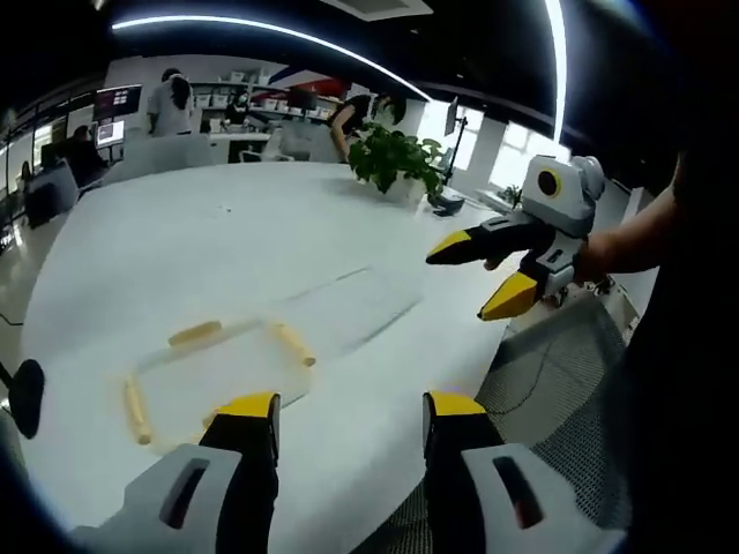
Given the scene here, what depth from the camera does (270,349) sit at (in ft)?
0.799

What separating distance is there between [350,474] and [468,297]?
378 mm

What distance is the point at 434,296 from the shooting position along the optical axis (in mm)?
411

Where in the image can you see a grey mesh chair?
(554, 369)

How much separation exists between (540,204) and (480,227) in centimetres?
7.1

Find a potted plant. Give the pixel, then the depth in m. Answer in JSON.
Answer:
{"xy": [393, 162], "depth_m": 0.733}

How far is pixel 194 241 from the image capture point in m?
0.367

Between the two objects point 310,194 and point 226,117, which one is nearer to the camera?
point 310,194

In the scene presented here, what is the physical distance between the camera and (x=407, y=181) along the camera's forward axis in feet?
2.658

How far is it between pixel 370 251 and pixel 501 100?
5.458 meters

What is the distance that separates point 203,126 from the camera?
3.472m

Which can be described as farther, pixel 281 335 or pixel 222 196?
pixel 222 196

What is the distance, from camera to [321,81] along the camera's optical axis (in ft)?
14.393

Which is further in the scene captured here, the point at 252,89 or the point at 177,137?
the point at 252,89

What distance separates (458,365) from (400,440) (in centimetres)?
13.9

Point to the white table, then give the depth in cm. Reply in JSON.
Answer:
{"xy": [173, 254], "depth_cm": 32.1}

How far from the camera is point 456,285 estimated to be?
0.463 m

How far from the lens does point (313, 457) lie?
16.2cm

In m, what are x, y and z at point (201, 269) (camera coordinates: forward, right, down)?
(0.314, -0.242, -0.015)

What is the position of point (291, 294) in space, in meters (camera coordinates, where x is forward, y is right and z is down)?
(0.324, -0.095, 0.021)
